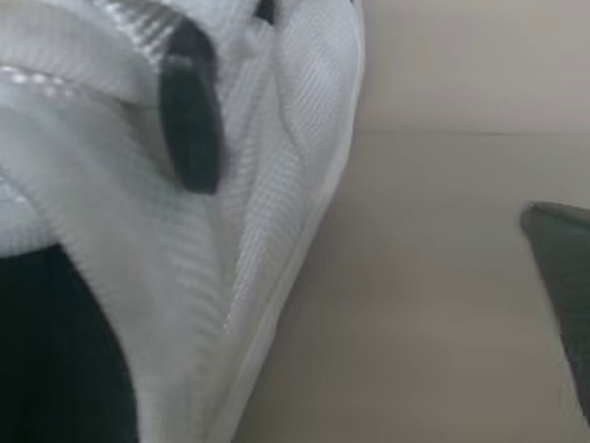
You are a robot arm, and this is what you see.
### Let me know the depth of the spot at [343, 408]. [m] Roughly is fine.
0.11 m

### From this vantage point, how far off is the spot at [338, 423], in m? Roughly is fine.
0.10 m

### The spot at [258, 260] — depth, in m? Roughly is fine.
0.09 m

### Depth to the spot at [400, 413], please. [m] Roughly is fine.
0.10 m

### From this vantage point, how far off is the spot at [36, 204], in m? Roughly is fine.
0.06 m

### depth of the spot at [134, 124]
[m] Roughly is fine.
0.07 m

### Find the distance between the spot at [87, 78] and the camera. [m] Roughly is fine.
0.06 m

